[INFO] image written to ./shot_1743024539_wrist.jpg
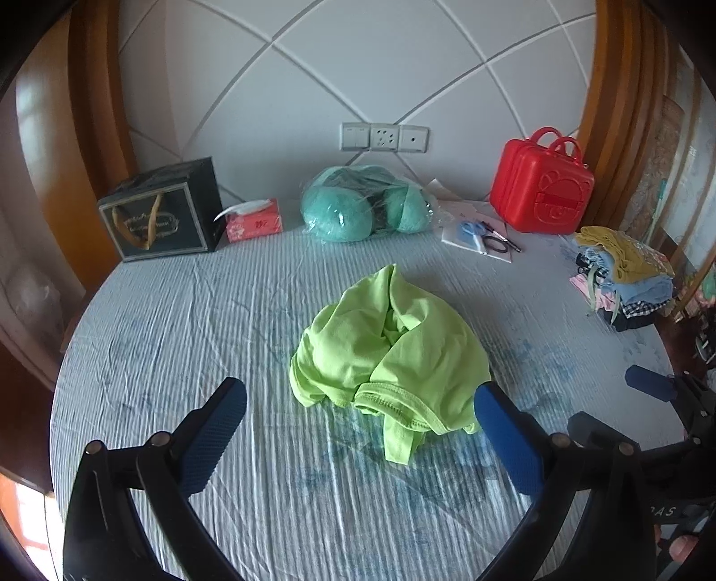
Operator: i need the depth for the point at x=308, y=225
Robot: Somewhere near 20.7 inches.
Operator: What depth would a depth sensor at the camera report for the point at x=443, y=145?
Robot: I'd estimate 28.5 inches.
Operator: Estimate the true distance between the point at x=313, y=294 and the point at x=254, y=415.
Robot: It comes to 8.7 inches.
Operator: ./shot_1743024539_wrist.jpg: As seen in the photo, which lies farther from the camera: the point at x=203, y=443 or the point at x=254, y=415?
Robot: Looks like the point at x=254, y=415.
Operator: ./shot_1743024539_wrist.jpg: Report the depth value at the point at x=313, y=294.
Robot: The point at x=313, y=294 sits about 18.0 inches away.
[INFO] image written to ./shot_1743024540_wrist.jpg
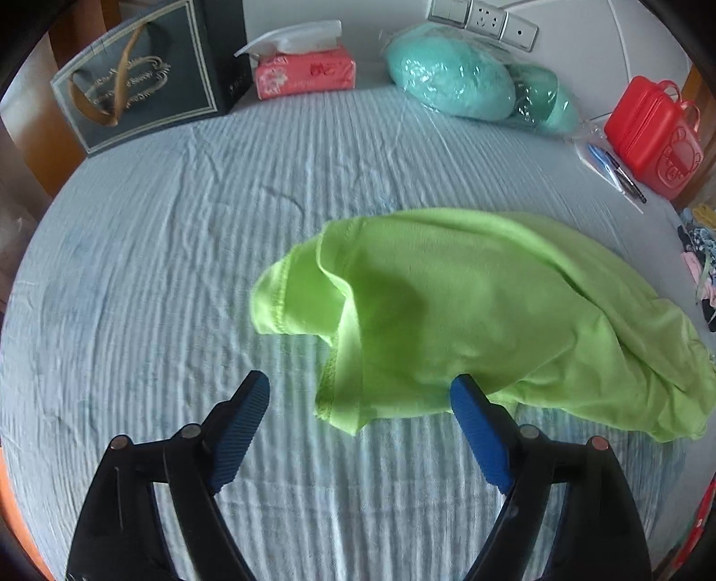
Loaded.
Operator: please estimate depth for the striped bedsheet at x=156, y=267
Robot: Somewhere near 6.3 inches.
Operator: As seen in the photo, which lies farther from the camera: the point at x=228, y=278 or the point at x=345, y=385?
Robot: That's the point at x=228, y=278.
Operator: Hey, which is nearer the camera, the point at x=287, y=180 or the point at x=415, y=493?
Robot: Should be the point at x=415, y=493.
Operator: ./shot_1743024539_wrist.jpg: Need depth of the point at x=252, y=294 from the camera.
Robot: Maybe 17.8 inches.
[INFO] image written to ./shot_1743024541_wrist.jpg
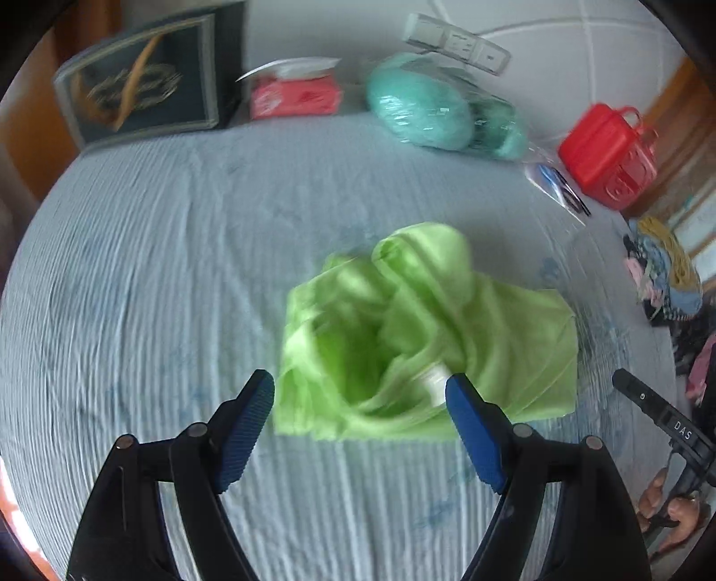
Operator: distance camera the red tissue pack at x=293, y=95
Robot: The depth is 11.0 inches.
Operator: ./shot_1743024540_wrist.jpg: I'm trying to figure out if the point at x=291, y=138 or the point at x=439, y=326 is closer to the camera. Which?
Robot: The nearer one is the point at x=439, y=326.
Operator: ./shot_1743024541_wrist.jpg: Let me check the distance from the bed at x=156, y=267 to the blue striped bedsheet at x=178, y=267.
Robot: Around 0.9 inches.
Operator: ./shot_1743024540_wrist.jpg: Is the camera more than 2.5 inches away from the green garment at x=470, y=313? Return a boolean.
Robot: True
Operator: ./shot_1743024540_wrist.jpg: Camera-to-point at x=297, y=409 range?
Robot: It's about 5.2 inches away.
